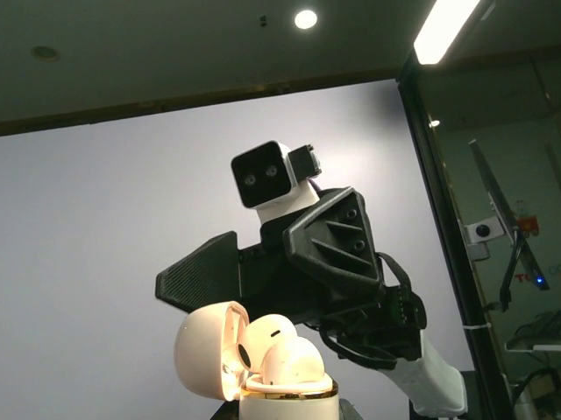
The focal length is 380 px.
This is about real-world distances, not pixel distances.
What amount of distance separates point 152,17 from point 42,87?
2.851 feet

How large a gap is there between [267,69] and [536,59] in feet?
6.881

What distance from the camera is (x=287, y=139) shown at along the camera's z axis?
0.758m

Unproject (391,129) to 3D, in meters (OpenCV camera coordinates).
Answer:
(0.225, -0.164, 0.769)

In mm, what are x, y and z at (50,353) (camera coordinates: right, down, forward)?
(-389, 243, 645)

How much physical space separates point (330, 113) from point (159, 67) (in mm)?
1961

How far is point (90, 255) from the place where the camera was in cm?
69.0

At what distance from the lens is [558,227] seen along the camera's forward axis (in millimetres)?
2518

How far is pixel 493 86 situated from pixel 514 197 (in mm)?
887

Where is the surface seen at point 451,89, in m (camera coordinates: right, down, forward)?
(1.294, -0.910, 2.844)

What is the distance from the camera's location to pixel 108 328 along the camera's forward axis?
0.658 metres

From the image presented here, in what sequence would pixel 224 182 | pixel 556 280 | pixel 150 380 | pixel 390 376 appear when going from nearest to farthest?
pixel 390 376 → pixel 150 380 → pixel 224 182 → pixel 556 280

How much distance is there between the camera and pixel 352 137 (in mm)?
763

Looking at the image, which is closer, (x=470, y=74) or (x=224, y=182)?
(x=224, y=182)

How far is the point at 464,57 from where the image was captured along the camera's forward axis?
2.914m

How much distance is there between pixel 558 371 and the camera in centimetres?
66.5

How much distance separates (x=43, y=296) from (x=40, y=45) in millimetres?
1887

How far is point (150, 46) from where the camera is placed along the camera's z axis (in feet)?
7.283

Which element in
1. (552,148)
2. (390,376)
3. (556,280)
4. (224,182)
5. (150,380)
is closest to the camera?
(390,376)

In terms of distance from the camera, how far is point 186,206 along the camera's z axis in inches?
28.27

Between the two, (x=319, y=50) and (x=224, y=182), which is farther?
(x=319, y=50)

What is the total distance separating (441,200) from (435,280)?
150mm

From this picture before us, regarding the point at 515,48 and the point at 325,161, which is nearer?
the point at 325,161
